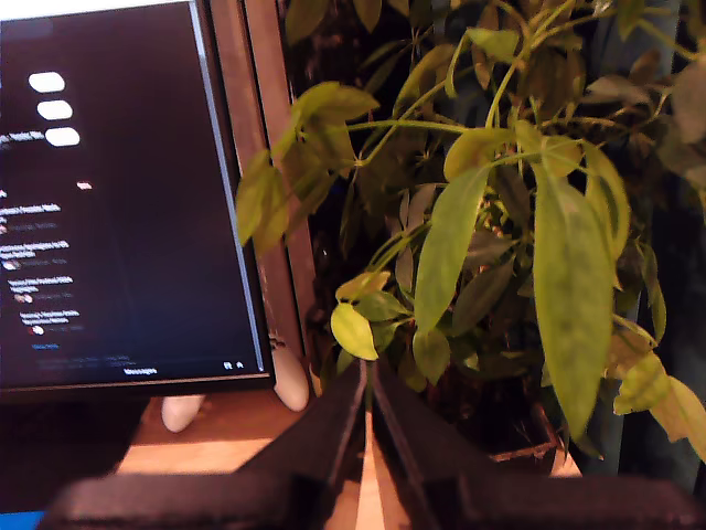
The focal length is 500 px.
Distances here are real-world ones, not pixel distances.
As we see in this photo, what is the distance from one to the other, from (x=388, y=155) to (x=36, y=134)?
0.27m

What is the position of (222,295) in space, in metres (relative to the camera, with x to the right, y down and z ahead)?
(-0.109, 0.024, 0.398)

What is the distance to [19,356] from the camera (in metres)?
0.43

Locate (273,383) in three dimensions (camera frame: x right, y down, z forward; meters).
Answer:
(-0.075, 0.102, 0.432)

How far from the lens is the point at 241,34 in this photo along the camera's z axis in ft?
1.47

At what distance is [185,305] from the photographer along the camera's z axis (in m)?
0.40

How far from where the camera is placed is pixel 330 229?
0.50m

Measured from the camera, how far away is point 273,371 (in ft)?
1.41

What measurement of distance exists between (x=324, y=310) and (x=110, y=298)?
0.20 m

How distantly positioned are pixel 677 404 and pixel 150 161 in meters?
0.39

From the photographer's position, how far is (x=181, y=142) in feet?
1.15

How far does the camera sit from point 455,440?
89 mm

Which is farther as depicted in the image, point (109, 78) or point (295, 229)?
point (295, 229)

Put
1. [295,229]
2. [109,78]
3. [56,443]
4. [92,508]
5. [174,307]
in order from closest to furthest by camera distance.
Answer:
[92,508] < [109,78] < [174,307] < [295,229] < [56,443]

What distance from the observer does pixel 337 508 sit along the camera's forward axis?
8.6 centimetres

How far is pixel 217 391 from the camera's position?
43.5cm

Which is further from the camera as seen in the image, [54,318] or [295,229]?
[295,229]

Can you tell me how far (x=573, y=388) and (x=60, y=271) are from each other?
1.267ft

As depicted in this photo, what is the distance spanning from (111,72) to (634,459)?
0.74 m

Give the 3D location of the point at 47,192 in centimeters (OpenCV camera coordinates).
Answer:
(-22.9, -5.3, 37.1)

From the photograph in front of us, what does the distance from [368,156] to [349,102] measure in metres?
0.06

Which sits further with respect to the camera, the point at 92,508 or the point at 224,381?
the point at 224,381

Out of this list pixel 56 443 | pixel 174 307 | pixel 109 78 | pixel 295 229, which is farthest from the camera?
pixel 56 443
